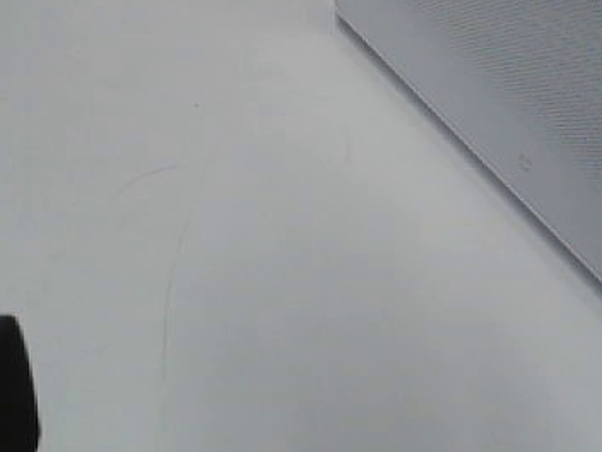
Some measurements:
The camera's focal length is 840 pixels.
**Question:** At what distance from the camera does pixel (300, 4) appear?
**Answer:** 21.6in.

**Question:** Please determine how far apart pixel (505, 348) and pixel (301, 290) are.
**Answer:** 4.0in.

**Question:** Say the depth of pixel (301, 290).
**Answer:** 16.4in.

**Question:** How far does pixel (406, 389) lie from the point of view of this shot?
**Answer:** 15.2in.

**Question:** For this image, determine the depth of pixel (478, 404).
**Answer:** 15.0in.

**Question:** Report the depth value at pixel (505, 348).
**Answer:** 15.6in.

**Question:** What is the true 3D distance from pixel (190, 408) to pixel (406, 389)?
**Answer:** 3.8in.

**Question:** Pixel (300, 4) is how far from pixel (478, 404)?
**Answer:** 11.5in.

